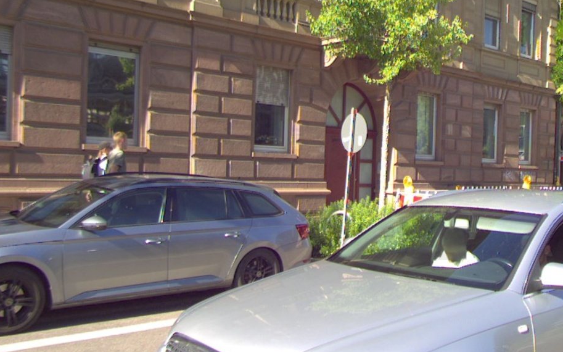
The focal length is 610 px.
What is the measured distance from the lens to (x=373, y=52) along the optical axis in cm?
1050

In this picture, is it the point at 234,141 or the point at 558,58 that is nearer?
the point at 234,141

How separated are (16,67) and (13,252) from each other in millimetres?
5888

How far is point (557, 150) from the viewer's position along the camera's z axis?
2141 centimetres

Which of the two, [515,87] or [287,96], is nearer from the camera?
[287,96]

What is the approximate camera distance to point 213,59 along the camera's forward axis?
42.7ft

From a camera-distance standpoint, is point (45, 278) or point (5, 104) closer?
point (45, 278)

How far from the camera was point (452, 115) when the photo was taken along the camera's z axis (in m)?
17.8

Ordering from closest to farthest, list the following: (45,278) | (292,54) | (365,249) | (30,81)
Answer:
1. (365,249)
2. (45,278)
3. (30,81)
4. (292,54)

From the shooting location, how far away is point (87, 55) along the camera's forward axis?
11.7 metres

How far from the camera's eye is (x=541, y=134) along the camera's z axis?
68.4 feet

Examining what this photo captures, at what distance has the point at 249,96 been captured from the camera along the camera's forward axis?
1361 cm

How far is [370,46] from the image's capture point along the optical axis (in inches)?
413

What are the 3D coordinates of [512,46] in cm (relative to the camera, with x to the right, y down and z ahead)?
(770, -416, 1979)

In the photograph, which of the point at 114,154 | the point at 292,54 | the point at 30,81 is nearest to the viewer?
the point at 114,154

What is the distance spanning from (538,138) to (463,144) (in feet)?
14.9

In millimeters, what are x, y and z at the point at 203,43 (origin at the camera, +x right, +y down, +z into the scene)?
(-1592, -2637, 12852)

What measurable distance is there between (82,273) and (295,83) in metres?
8.89

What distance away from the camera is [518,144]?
19930 mm

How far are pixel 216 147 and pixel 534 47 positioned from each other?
44.1 ft

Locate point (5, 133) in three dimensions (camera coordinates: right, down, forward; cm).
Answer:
(-475, -72, 1108)

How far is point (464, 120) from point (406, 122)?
8.40ft

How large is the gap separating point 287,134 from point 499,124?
878 cm
